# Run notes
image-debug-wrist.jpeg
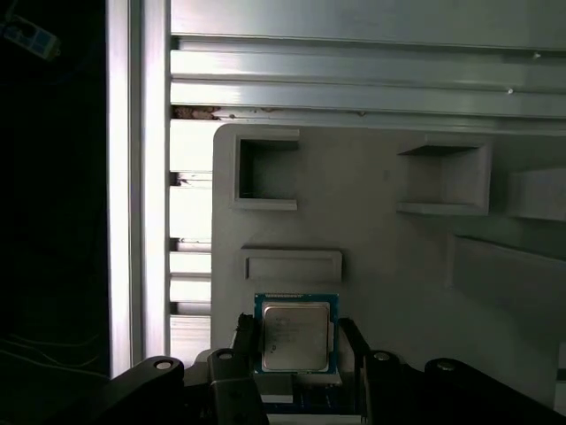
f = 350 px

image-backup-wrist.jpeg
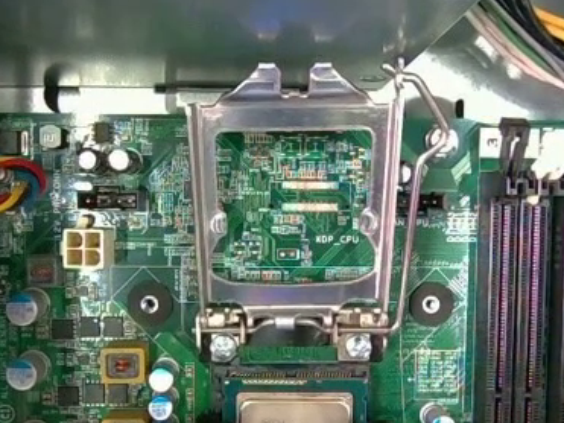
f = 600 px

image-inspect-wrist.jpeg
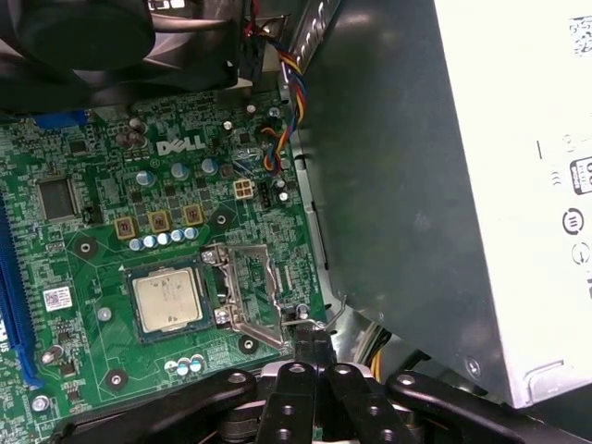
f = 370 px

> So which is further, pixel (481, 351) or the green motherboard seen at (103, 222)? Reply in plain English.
The green motherboard seen at (103, 222) is the more distant one.
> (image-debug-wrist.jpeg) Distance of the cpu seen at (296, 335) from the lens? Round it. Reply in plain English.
About 15 centimetres.
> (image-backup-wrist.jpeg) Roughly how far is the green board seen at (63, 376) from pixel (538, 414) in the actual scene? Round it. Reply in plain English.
It comes to 13 centimetres.
